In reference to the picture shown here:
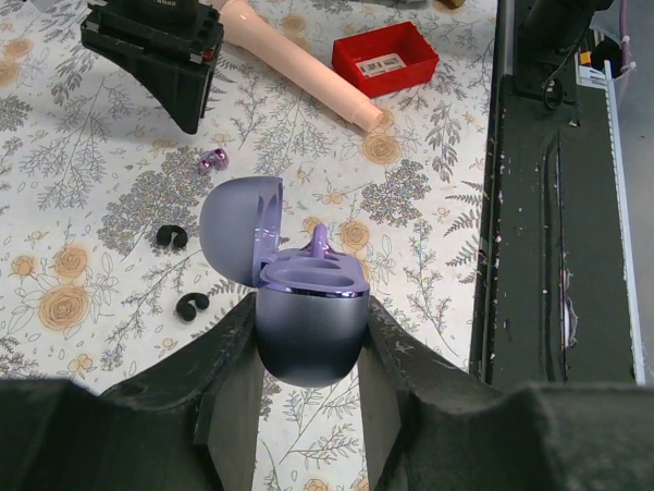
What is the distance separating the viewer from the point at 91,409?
38 mm

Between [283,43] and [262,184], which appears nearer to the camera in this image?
[262,184]

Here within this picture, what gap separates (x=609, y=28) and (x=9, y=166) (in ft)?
2.338

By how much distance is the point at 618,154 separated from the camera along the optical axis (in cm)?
50.0

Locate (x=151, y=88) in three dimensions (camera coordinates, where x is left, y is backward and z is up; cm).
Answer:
(15.3, -40.3, 13.7)

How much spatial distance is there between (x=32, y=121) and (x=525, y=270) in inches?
19.70

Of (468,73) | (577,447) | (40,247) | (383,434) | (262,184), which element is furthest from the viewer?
(468,73)

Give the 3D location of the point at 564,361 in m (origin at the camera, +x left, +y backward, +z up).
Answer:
(-0.197, -0.390, -0.097)

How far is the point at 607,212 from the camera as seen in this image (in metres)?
0.463

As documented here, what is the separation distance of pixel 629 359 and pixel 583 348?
39mm

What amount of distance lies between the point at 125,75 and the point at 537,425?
0.556 m

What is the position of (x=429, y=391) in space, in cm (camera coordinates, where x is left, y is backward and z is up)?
(-1.6, -7.4, -2.3)

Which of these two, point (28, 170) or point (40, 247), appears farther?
point (28, 170)

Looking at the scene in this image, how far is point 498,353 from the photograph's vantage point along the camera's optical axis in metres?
0.391

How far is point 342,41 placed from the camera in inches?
19.90

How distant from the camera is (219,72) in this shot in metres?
0.512

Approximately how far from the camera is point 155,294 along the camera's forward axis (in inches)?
15.34

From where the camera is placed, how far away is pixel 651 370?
0.392 metres

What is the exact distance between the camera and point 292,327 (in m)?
0.103

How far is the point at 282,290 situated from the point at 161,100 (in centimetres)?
36.9

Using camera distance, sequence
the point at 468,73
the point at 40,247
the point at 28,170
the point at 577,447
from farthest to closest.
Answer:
1. the point at 468,73
2. the point at 28,170
3. the point at 40,247
4. the point at 577,447

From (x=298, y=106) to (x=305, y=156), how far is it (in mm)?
67

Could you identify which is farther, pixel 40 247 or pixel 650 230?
pixel 650 230
